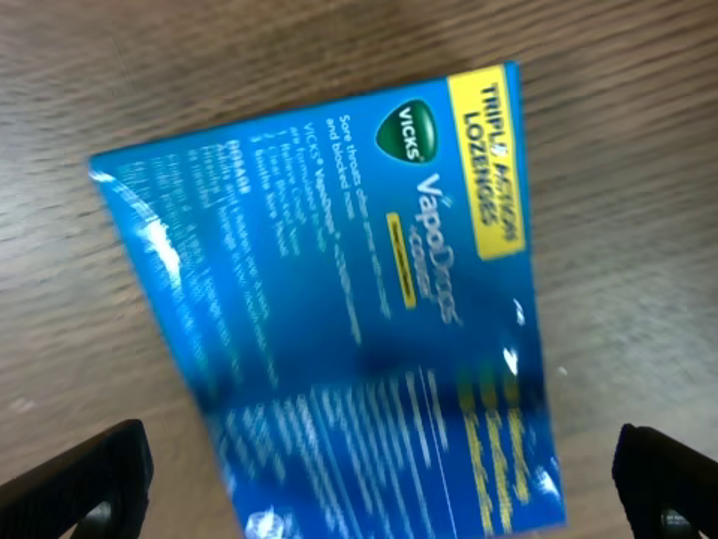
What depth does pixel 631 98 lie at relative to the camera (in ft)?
0.382

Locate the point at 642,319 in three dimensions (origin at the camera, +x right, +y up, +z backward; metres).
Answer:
(0.083, -0.015, -0.136)

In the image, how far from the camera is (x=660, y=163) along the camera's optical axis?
0.399 ft

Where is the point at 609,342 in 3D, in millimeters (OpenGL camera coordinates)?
(74, -22, -138)

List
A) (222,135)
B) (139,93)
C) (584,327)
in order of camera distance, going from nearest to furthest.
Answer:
(222,135) → (139,93) → (584,327)

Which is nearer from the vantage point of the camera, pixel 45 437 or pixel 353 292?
pixel 353 292

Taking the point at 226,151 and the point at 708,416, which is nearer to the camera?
the point at 226,151

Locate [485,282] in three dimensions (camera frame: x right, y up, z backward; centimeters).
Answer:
(2.6, -0.3, -9.8)

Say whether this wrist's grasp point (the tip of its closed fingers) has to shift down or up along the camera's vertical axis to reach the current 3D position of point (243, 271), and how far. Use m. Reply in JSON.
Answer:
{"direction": "up", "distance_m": 0.034}

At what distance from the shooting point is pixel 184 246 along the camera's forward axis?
97mm

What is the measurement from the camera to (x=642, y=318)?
0.445 feet

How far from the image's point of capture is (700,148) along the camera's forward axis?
120mm

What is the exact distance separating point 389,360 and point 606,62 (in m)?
0.089

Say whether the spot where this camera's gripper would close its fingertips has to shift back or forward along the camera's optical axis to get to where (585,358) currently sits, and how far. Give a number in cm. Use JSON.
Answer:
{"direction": "forward", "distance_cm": 4.5}

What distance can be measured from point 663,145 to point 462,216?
2.68 inches

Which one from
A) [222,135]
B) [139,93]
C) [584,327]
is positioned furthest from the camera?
[584,327]

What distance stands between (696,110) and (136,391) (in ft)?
0.554

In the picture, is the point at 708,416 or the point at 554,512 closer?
the point at 554,512

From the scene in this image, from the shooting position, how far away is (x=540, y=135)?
0.119 m

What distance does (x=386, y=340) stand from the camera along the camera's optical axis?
102mm

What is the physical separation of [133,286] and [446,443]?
8.9cm

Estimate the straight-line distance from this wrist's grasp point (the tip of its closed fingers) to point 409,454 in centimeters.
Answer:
1.9

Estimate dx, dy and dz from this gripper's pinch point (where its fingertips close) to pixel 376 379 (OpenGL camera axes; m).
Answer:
(-0.003, 0.011, -0.010)

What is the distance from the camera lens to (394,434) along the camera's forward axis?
11.0cm

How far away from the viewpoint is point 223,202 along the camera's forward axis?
0.308 feet

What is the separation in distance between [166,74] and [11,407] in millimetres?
104
